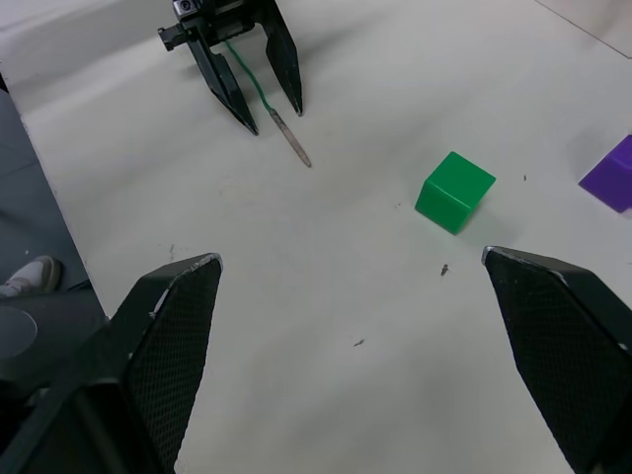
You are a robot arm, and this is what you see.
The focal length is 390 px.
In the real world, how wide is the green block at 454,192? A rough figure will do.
The physical width of the green block at 454,192 comes out to 3 cm.

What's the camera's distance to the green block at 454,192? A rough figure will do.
The distance between the lens and the green block at 454,192 is 20 cm.

